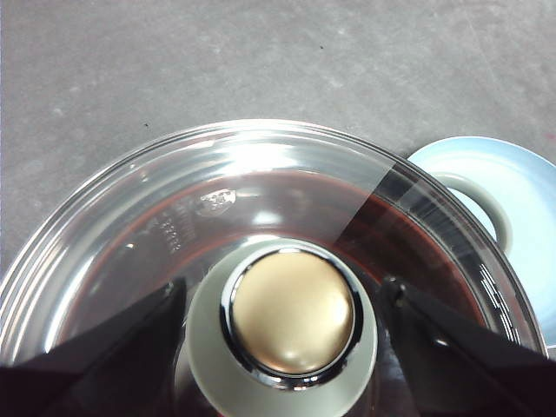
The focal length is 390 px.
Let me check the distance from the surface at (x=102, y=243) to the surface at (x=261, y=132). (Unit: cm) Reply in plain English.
The 3D distance between the surface at (x=102, y=243) and the surface at (x=261, y=132) comes to 10.5 cm.
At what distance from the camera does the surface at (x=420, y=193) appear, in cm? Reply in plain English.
The distance from the camera to the surface at (x=420, y=193) is 22.0 cm.
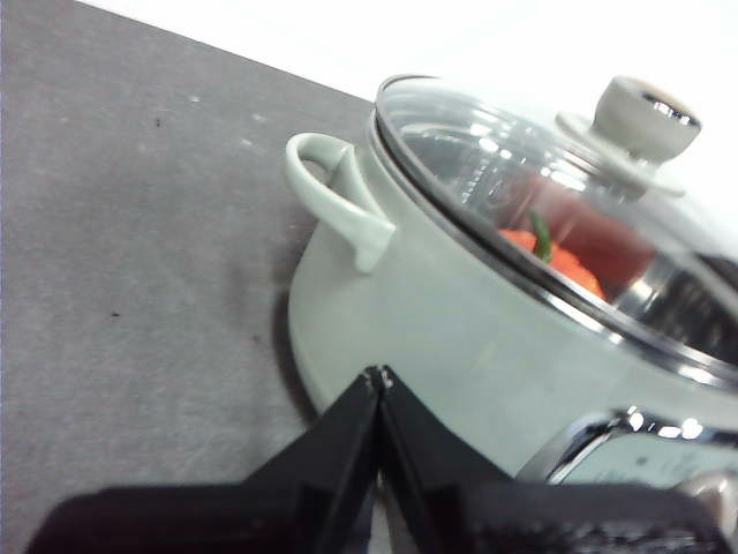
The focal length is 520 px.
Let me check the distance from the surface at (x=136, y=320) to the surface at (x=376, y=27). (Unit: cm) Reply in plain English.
The 3D distance between the surface at (x=136, y=320) and the surface at (x=376, y=27) comes to 59.6 cm.
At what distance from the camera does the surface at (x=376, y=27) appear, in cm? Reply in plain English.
The distance from the camera to the surface at (x=376, y=27) is 73.0 cm.
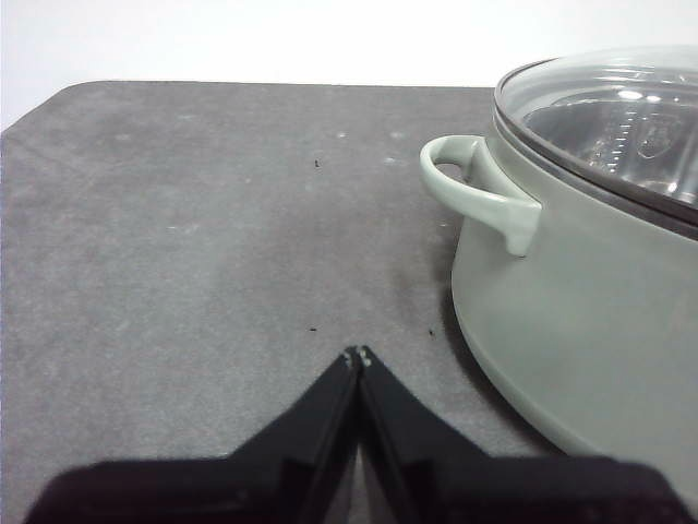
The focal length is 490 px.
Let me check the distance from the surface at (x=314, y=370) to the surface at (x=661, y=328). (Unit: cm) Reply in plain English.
The 3D distance between the surface at (x=314, y=370) and the surface at (x=661, y=328) comes to 17.6 cm.
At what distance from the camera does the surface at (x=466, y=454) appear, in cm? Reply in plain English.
The distance from the camera to the surface at (x=466, y=454) is 7.9 cm.
